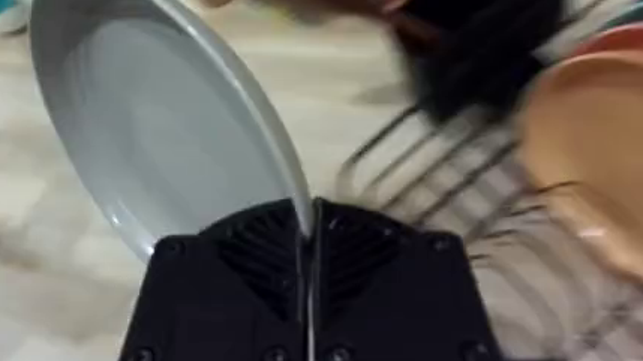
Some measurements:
Query: Depth of the rack at x=475, y=36 from the viewer?
Result: Roughly 397mm
Query: Depth of the point at x=547, y=316 from the viewer?
Result: Roughly 423mm
Query: Depth of the point at x=586, y=220 from the viewer?
Result: Roughly 424mm
Query: Depth of the point at x=104, y=289 from the viewer?
Result: Roughly 515mm
Query: Depth of the point at x=9, y=243 from the viewer?
Result: Roughly 561mm
Query: Depth of the point at x=39, y=129 from the viewer?
Result: Roughly 613mm
Query: Which has the larger distance to the camera, the point at x=50, y=71 or the point at x=496, y=298?
Result: The point at x=496, y=298
Query: How far is the point at x=104, y=289 from the point at x=9, y=243?
Result: Roughly 133mm
